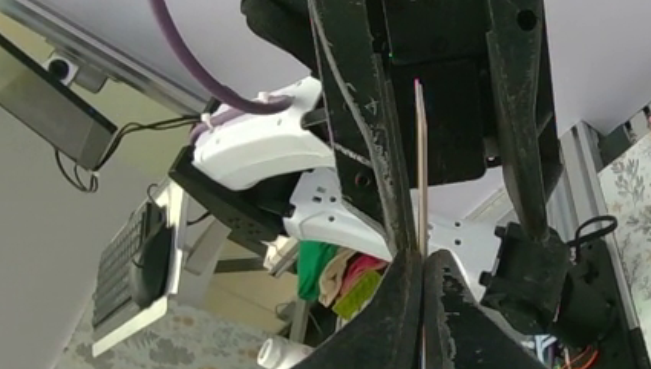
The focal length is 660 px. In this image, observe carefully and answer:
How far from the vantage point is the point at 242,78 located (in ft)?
2.888

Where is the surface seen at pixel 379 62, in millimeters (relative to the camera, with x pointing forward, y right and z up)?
(227, 19, 42)

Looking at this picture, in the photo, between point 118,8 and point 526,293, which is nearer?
point 526,293

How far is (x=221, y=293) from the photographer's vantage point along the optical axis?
3040 millimetres

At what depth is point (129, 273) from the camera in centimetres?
84.3

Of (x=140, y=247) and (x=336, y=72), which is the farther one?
(x=140, y=247)

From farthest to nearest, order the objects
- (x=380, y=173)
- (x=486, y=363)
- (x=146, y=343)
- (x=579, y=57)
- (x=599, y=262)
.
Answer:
(x=146, y=343), (x=579, y=57), (x=599, y=262), (x=380, y=173), (x=486, y=363)

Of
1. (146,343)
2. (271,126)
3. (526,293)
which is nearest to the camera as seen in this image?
(271,126)

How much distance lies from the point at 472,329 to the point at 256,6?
275mm

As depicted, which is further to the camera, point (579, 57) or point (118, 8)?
point (118, 8)

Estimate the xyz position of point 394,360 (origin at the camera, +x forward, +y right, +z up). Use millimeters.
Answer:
(81, 9, -21)

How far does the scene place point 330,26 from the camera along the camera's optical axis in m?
0.235

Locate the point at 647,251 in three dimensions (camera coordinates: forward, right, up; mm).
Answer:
(624, 322, -68)

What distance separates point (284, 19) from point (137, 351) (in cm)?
221.5

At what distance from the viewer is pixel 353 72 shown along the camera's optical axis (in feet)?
0.752

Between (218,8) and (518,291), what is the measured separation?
494 millimetres

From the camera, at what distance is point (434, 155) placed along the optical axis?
0.265 m

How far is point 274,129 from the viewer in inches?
19.14

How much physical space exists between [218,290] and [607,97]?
8.003 feet

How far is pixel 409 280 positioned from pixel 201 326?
250.0 cm

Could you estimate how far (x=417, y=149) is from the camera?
24.5 centimetres

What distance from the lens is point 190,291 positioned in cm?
268.0

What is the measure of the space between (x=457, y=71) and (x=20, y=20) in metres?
0.739
